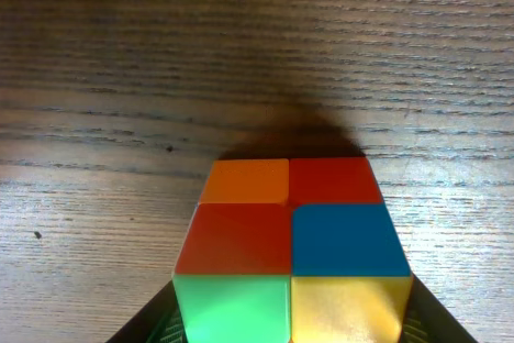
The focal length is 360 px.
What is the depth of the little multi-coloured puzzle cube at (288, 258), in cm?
7.5
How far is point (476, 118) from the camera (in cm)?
10.7
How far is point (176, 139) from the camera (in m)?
0.114
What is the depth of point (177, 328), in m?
0.066
